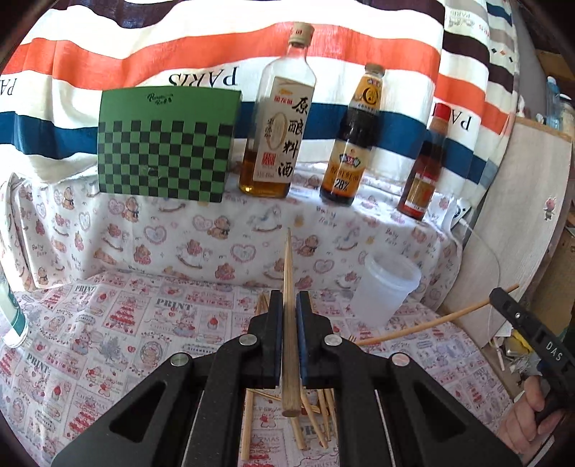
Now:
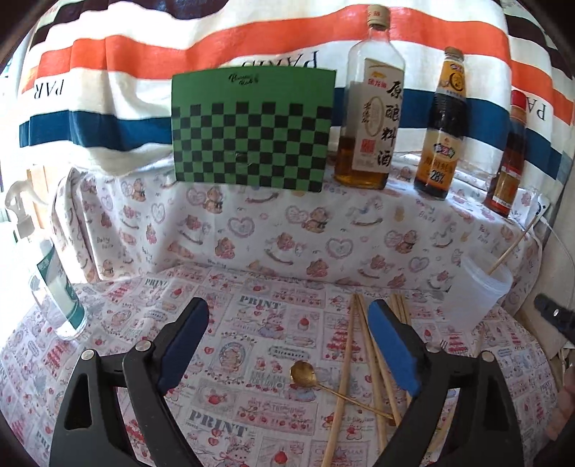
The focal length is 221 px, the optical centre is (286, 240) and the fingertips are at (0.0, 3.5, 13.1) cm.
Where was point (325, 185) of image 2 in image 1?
[227, 195]
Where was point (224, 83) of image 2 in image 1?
[143, 102]
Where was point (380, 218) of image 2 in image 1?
[279, 225]
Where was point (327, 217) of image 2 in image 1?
[229, 225]
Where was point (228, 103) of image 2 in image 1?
[145, 120]
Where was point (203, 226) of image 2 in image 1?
[122, 234]
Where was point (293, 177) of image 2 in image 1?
[197, 190]
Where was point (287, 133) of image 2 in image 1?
[192, 150]
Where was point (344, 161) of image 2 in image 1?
[246, 172]
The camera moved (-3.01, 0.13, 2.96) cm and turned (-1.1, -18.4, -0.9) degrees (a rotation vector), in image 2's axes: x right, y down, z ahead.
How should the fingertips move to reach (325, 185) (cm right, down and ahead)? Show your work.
In image 1: (227, 195)
Lens distortion: too large to triangulate
Depth by eye ~ 25.2 cm
Right of the camera ~ 4.6 cm
Down from the camera ~ -6.4 cm
From the fingertips = (right, down, depth) - fingertips = (4.6, -6.4, 25.2) - (0.0, 3.5, 13.1) = (4.6, -9.9, 12.1) cm
Between the fingers? no
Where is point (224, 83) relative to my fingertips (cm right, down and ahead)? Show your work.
In image 1: (143, 102)
Lens distortion: too large to triangulate
Depth by eye ~ 17.0 cm
Right of the camera ~ -6.0 cm
Down from the camera ~ -15.3 cm
From the fingertips = (right, down, depth) - fingertips = (-6.0, -15.3, 17.0) - (0.0, 3.5, 13.1) = (-6.0, -18.8, 3.9) cm
Between the fingers? no
